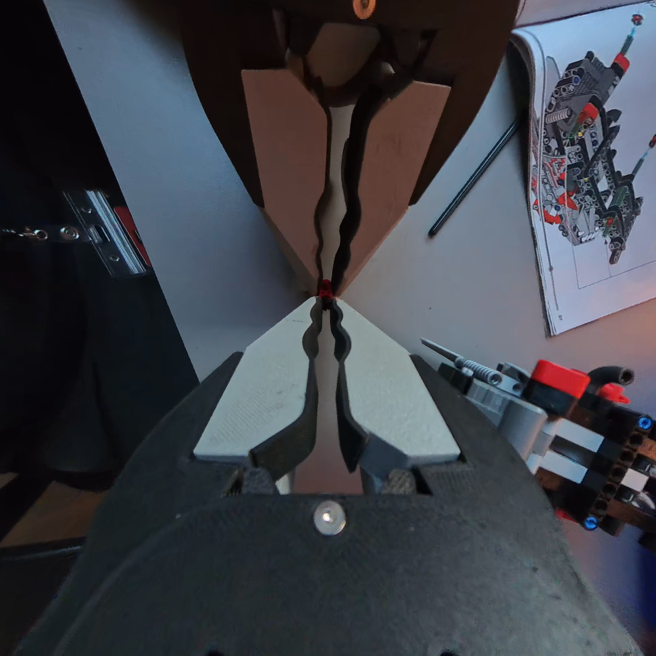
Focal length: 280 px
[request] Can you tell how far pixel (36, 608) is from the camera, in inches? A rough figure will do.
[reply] That's 8 in.
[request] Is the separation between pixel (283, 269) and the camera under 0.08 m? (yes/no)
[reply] no
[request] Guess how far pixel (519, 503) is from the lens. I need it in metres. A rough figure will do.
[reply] It's roughly 0.06 m from the lens.
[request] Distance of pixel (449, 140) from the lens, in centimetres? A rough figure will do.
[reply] Its depth is about 10 cm.
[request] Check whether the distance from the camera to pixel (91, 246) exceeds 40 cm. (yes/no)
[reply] no
